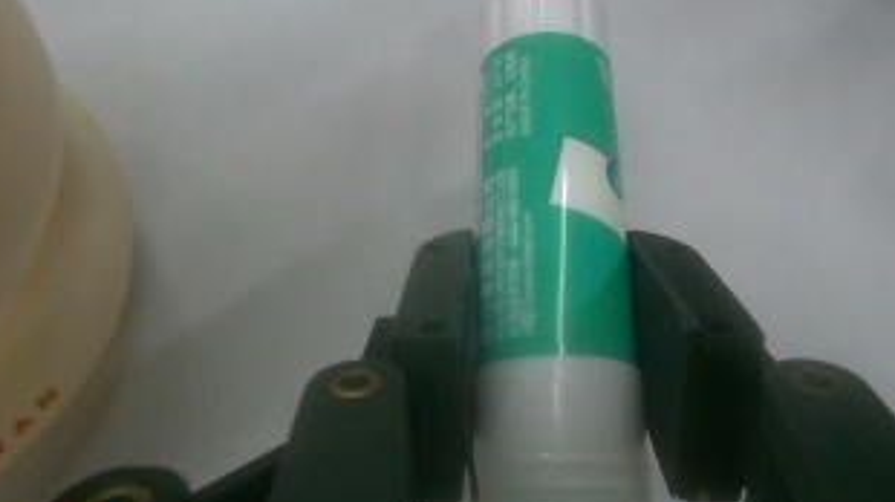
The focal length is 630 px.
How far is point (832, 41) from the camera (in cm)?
20.2
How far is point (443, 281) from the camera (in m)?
0.080
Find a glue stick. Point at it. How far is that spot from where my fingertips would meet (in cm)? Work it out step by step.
Where the fingertips would meet: at (544, 287), depth ≈ 11.4 cm
Glue stick: at (561, 468), depth ≈ 7.1 cm
Ahead = object depth - fingertip depth = 7.1 - 11.4 = -4.3 cm
Right of the fingertips ≈ -0.2 cm
Down from the fingertips ≈ 1.8 cm
Distance = √(ahead² + right² + down²) = √((-4.3)² + (-0.2)² + 1.8²) = 4.7 cm
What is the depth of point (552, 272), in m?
0.081
